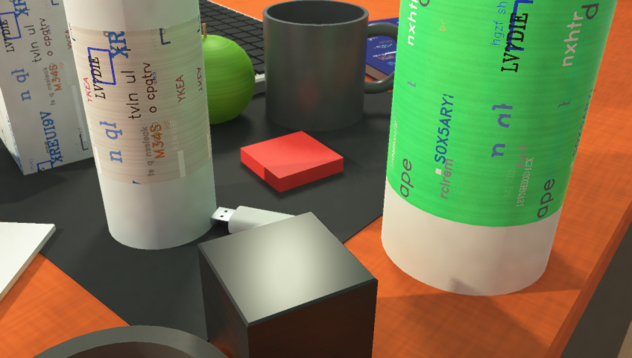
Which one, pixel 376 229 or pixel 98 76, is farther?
pixel 376 229

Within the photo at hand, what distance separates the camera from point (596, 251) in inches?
12.13

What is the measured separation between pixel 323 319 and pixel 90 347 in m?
0.087

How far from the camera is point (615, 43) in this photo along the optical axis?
64.2cm

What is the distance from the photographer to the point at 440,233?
26.6cm

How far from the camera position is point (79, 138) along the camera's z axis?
38.0 cm

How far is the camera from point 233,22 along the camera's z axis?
2.080 ft

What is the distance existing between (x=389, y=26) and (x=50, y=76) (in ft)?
0.777

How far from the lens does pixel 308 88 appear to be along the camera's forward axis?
0.416 m

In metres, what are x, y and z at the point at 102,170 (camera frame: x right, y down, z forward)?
(-0.107, -0.004, 0.289)

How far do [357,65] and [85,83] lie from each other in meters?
0.211

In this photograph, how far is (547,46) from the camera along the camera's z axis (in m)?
0.216

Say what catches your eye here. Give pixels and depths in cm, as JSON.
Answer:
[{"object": "block", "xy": [287, 293], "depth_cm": 19.9}, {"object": "mug", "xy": [319, 63], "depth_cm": 40.6}]

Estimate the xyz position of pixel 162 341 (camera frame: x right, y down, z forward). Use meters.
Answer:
(-0.057, 0.061, 0.216)

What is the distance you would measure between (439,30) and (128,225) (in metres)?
0.181

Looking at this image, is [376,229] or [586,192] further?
[586,192]

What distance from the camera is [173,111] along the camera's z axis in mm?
271

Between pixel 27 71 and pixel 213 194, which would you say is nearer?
pixel 213 194
